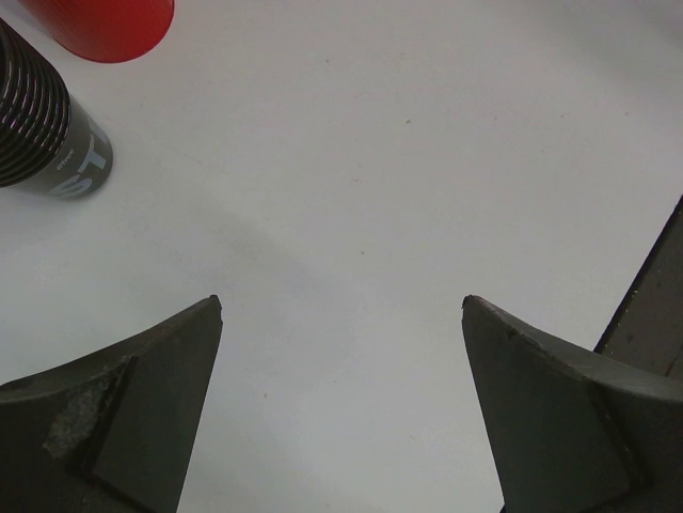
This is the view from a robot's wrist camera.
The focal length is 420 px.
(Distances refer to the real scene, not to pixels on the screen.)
point-to-point distance the spot at pixel (284,429)–the spot at pixel (172,337) - 10 inches.
far object the spot at pixel (232,67) vs the spot at pixel (172,337) - The spot at pixel (232,67).
range to the spot at pixel (184,354) - 5 inches.
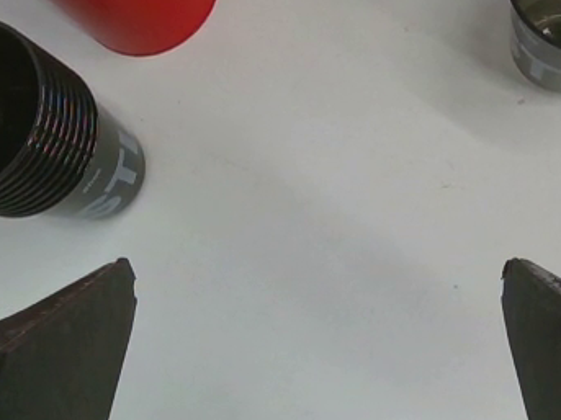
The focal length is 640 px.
point-to-point distance the spot at pixel (429,49)–the spot at pixel (156,368) - 10 inches.
range to the spot at pixel (182,322) - 16 inches.
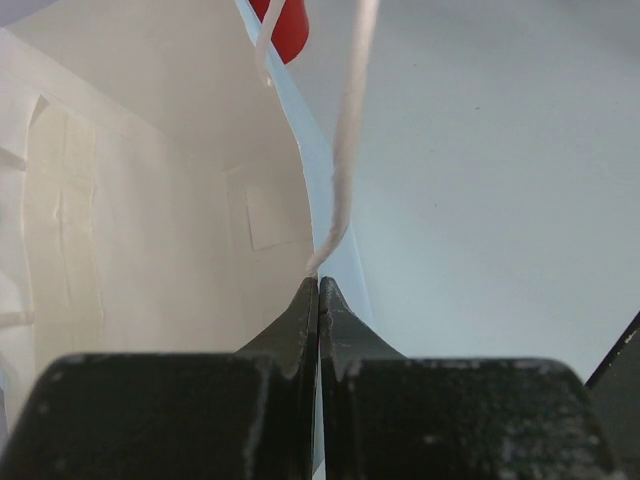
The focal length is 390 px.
point-to-point distance the spot at pixel (439,187)–the spot at pixel (209,141) - 10 inches.
range to the spot at pixel (603,370) - 14 inches.
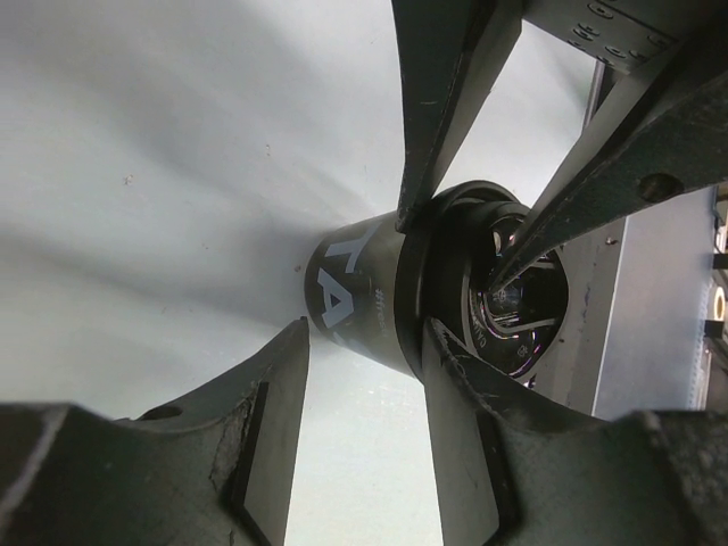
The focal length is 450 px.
point-to-point distance the spot at pixel (560,52)–the spot at pixel (706,237) - 22 inches.
range to the spot at pixel (706,237) - 30 inches.
